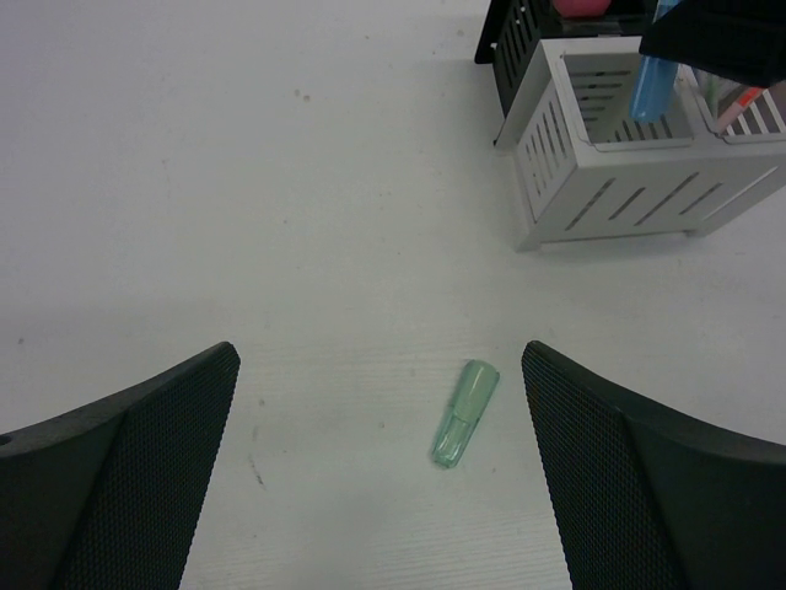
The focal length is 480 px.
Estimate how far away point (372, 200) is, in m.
0.426
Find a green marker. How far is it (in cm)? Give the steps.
Pixel: (466, 412)
Edges: (443, 466), (485, 362)
Apparent size = √((485 - 443)² + (466 - 362)²) = 112 px
Physical size ≈ 8.4 cm
Distance = focal length × physical size / apparent size = 480 × 8.4 / 112 = 36.0 cm
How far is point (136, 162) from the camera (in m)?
0.420
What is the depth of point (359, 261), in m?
0.407
